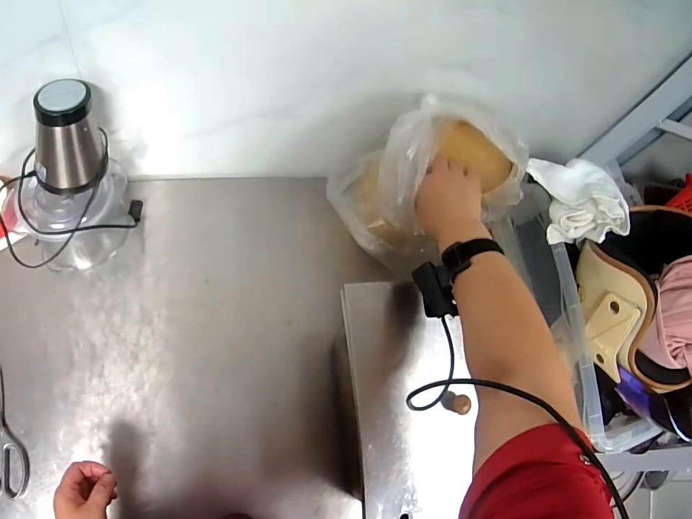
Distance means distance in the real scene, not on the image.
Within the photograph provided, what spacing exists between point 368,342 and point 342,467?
0.226m

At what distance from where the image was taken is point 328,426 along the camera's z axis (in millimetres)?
636

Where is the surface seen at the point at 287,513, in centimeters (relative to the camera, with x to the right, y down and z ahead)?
(-7.0, 36.3, 55.2)

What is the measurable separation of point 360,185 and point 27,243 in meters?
0.522

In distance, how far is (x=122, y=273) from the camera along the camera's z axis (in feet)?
1.982

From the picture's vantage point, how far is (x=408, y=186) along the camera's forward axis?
55.8 centimetres

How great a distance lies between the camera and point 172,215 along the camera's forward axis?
0.652m

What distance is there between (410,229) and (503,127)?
0.194m

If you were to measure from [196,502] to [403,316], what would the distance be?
0.397m

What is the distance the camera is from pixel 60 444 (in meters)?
0.482

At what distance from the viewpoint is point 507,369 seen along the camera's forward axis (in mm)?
360

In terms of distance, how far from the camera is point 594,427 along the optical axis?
475 mm

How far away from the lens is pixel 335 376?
0.659 meters

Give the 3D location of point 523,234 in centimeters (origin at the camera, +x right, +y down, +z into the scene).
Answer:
(29.3, -4.5, 67.8)

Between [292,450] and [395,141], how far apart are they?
17.94 inches

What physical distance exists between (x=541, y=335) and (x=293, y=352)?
0.393 meters

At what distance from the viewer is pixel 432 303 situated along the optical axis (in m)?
0.521

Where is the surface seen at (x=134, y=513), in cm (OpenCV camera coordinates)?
(-28.9, 36.6, 49.9)
